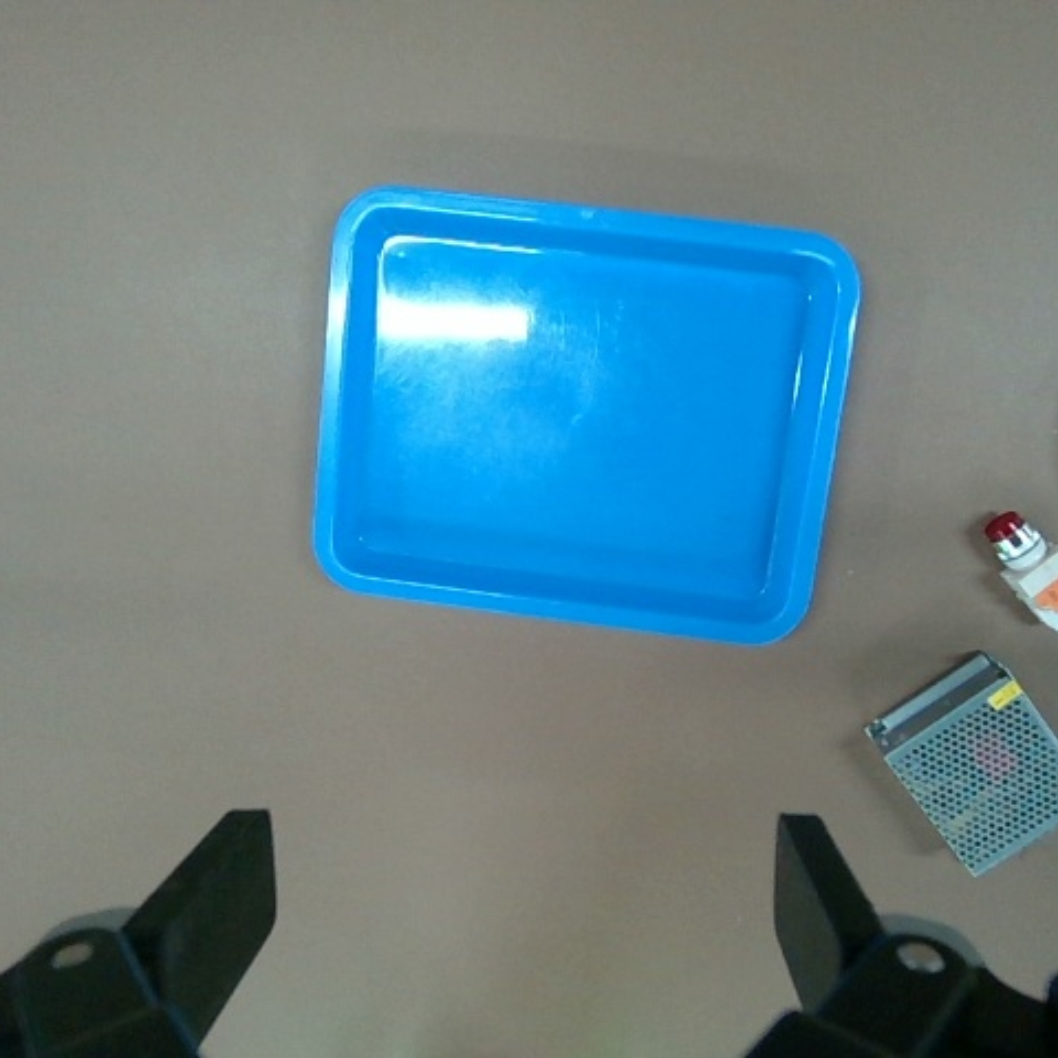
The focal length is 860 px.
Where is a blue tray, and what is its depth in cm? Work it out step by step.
Pixel: (583, 402)
Edges: (326, 381), (833, 445)
Size in pixels = sqrt((833 - 326)**2 + (445 - 381)**2) = 511 px
Real size ~ 33.1 cm
Depth = focal length * real size / size in pixels = 860 * 33.1 / 511 = 55.7 cm
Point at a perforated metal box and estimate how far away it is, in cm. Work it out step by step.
Pixel: (970, 748)
Edges: (928, 688), (1035, 839)
Size in pixels = sqrt((1035 - 928)**2 + (839 - 688)**2) = 185 px
Real size ~ 12.2 cm
Depth = focal length * real size / size in pixels = 860 * 12.2 / 185 = 56.7 cm
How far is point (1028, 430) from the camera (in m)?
0.564
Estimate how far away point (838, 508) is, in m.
0.580
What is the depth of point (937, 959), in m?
0.103
